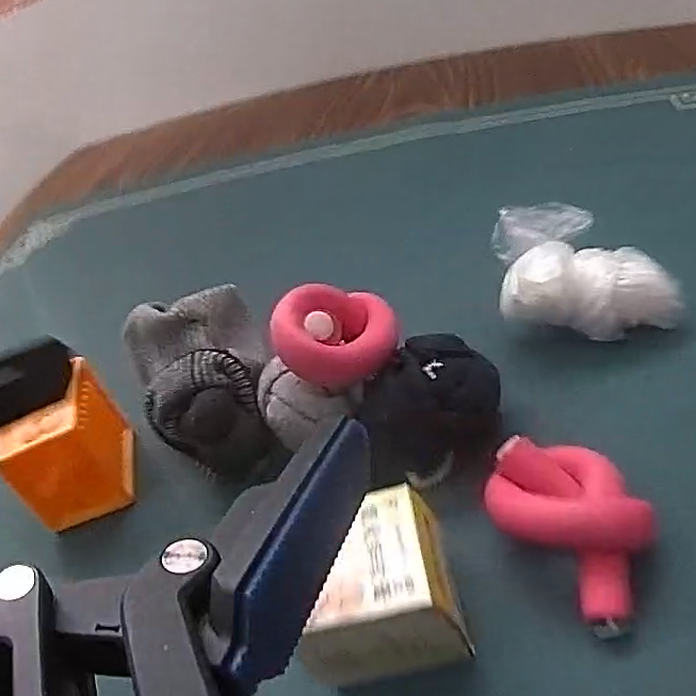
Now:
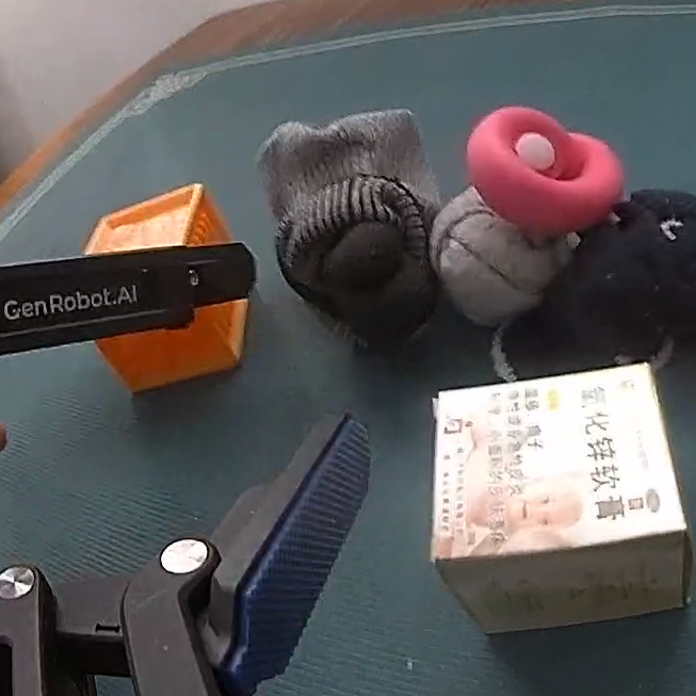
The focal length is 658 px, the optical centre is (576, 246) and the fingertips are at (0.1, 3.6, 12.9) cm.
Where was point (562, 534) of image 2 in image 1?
[353, 612]
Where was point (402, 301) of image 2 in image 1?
[242, 445]
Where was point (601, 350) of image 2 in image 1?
[393, 469]
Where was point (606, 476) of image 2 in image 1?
[378, 570]
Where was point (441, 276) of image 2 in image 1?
[268, 423]
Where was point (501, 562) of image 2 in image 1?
[318, 634]
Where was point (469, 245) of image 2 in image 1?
[284, 399]
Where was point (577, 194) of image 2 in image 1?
[355, 354]
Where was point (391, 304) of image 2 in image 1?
[235, 449]
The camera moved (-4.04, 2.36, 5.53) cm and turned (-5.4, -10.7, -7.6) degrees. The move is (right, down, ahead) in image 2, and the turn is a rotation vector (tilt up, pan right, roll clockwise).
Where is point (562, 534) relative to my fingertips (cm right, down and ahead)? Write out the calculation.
Match in image 1: (353, 612)
Lens distortion: too large to triangulate
Estimated depth ≈ 11.7 cm
Right of the camera ≈ -0.3 cm
Down from the camera ≈ 5.5 cm
From the fingertips = (right, down, depth) - fingertips = (-0.3, 5.5, 11.7) - (0.1, 3.6, 12.9) = (-0.4, 1.9, -1.2) cm
Between the fingers? maybe
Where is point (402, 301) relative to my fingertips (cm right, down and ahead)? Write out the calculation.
Match in image 1: (242, 445)
Lens distortion: too large to triangulate
Estimated depth ≈ 18.5 cm
Right of the camera = (x - centre x) × depth / focal length = (402 - 576) × 18.5 / 658 = -4.9 cm
Down from the camera = (y - centre y) × depth / focal length = (301 - 246) × 18.5 / 658 = 1.5 cm
From the fingertips = (right, down, depth) - fingertips = (-4.9, 1.5, 18.5) - (0.1, 3.6, 12.9) = (-5.0, -2.1, 5.6) cm
Between the fingers? no
